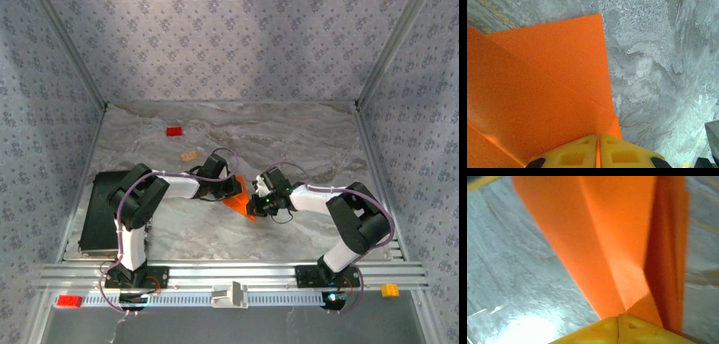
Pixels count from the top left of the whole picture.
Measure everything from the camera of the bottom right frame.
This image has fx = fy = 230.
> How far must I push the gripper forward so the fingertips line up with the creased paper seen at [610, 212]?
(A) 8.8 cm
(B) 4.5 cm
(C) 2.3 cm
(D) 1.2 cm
D
